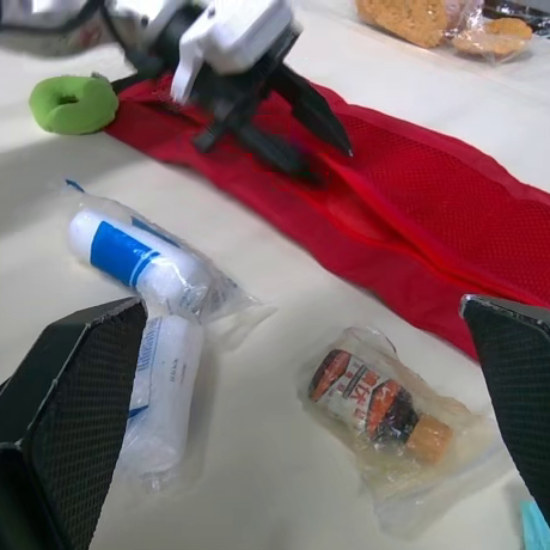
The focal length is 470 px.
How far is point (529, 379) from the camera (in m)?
0.078
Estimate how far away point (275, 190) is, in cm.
32.0
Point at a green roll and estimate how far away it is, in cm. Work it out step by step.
Position in the image: (67, 104)
Edge pixels: (30, 105), (117, 105)
Span in pixels = 117 − 30 = 87 px
True span ≈ 6.6 cm
Distance = focal length × true span / span in pixels = 470 × 6.6 / 87 = 35.7 cm
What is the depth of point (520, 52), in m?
0.589
